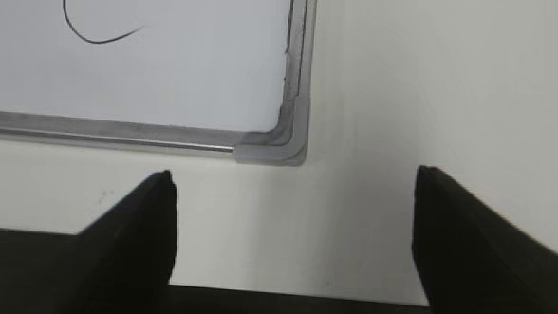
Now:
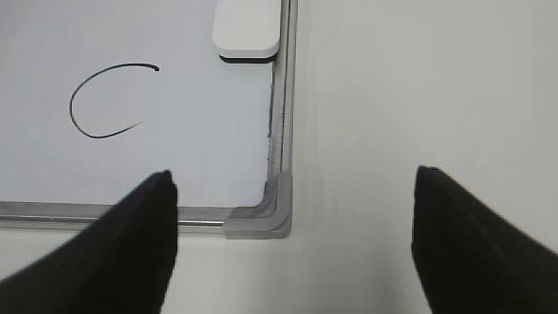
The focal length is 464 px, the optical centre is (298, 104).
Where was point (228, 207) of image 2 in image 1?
[239, 131]
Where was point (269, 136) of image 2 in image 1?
[286, 51]
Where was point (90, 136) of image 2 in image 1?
[87, 40]
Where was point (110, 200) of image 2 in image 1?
[114, 116]
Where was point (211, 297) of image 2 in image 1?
[220, 222]
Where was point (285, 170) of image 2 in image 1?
[302, 93]
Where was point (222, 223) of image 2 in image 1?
[232, 149]
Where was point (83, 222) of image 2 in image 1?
[84, 140]
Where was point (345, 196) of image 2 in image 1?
[367, 124]
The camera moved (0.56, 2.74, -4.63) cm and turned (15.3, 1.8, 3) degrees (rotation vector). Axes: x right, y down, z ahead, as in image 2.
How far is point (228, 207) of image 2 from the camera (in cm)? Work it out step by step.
Match in image 1: (239, 131)
Lens distortion: small
Corrected for the turn = (239, 131) rotated by (-15.3, -1.8, -3) degrees = (225, 265)
Disparity in y = 265 - 207 = 58 px
Pixels from centre = 265 - 104 = 161 px
Depth = (focal length × move down - pixels from centre × move ahead) / disparity = (464 × 2.74 - 161 × (-4.63)) / 58 = (1271.36 - (-745.43)) / 58 = 2016.79 / 58 = 34.8 cm
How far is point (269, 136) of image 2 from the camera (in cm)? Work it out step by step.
Match in image 1: (286, 51)
Lens distortion: small
Corrected for the turn = (286, 51) rotated by (-15.3, -1.8, -3) degrees = (272, 177)
Disparity in y = 177 - 136 = 41 px
Pixels from centre = 177 - 104 = 73 px
Depth = (focal length × move down - pixels from centre × move ahead) / disparity = (464 × 2.74 - 73 × (-4.63)) / 41 = (1271.36 - (-337.99)) / 41 = 1609.35 / 41 = 39.3 cm
